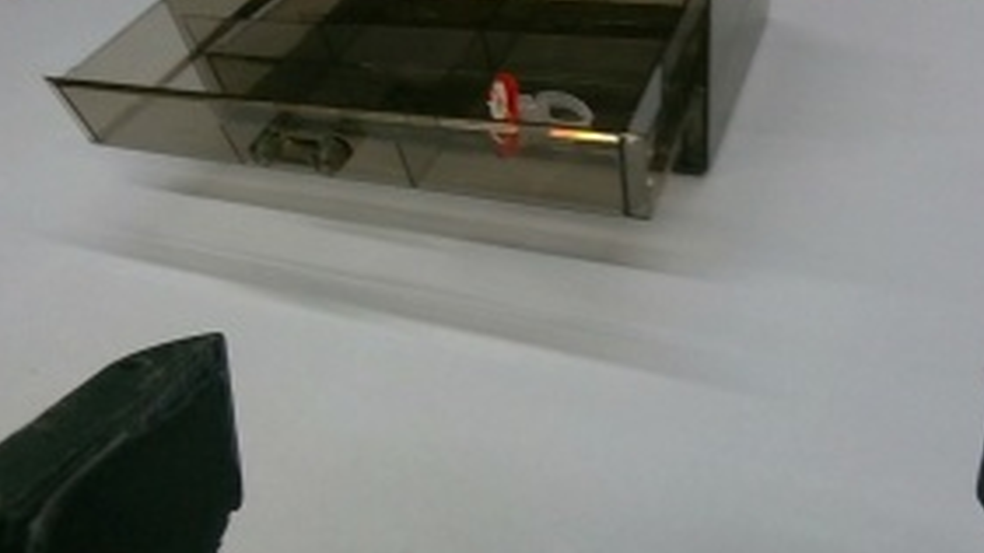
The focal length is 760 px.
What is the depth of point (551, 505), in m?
0.20
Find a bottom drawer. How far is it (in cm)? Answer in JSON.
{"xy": [330, 82], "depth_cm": 31.2}
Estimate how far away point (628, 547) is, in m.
0.19
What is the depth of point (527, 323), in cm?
24.7
